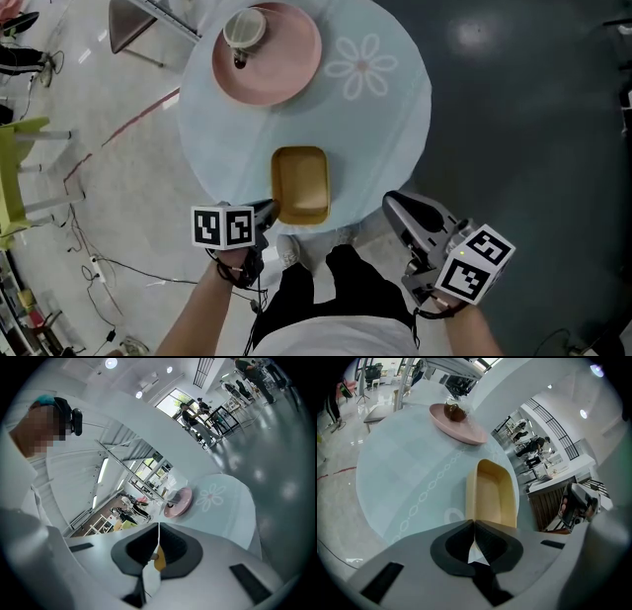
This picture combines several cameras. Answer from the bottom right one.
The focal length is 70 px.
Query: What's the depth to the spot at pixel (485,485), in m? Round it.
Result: That's 0.18 m.
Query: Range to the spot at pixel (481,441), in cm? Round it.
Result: It's 28 cm away.
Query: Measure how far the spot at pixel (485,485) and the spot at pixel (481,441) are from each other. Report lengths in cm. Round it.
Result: About 20 cm apart.
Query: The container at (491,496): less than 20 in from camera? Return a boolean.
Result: true
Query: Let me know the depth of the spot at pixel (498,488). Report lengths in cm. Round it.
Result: 20 cm, roughly.
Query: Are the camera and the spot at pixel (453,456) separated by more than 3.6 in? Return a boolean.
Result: true
